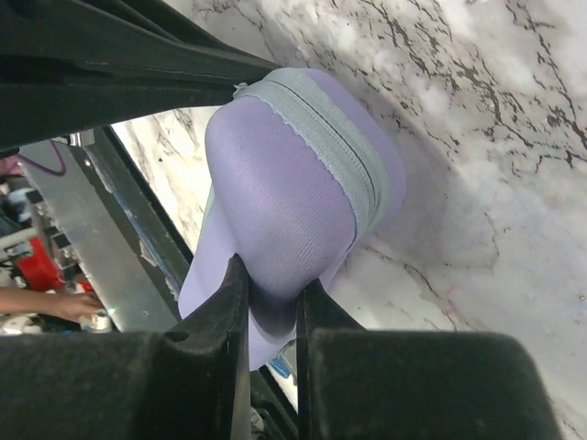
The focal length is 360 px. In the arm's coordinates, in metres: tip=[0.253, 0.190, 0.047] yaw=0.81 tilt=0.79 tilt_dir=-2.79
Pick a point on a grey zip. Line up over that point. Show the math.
Grey zip: pixel (339, 137)
Spot straight below the gripper: (338, 229)
Error right in the picture: about 0.024 m
Error up in the picture: about 0.060 m
Picture right, in the arm's axes = (cos(yaw), sin(yaw)) = (cos(0.81), sin(0.81)) = (0.689, 0.724)
Picture up, in the arm's axes = (-sin(yaw), cos(yaw)) = (-0.724, 0.689)
Move = error right * picture right + error up * picture up = 0.024 * (0.689, 0.724) + 0.060 * (-0.724, 0.689) = (-0.027, 0.059) m
Target = tip + move = (0.253, 0.190) + (-0.027, 0.059) = (0.226, 0.249) m
Length of the move = sqrt((-0.027)^2 + 0.059^2) = 0.065 m
Lined up before the move (within 0.02 m)? 0.065 >= 0.02, so no
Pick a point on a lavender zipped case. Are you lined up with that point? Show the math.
Lavender zipped case: pixel (284, 202)
Spot straight below the gripper: (338, 229)
Error right in the picture: about 0.021 m (measured in the arm's xy plane; from this camera angle, the point appears left of the landing spot)
Error up in the picture: about 0.046 m
Picture right, in the arm's axes = (cos(yaw), sin(yaw)) = (cos(0.81), sin(0.81)) = (0.689, 0.724)
Picture up, in the arm's axes = (-sin(yaw), cos(yaw)) = (-0.724, 0.689)
Move = error right * picture right + error up * picture up = 0.021 * (0.689, 0.724) + 0.046 * (-0.724, 0.689) = (-0.019, 0.047) m
Target = tip + move = (0.253, 0.190) + (-0.019, 0.047) = (0.234, 0.237) m
Length of the move = sqrt((-0.019)^2 + 0.047^2) = 0.051 m
Lined up (within 0.02 m)? 0.051 >= 0.02, so no
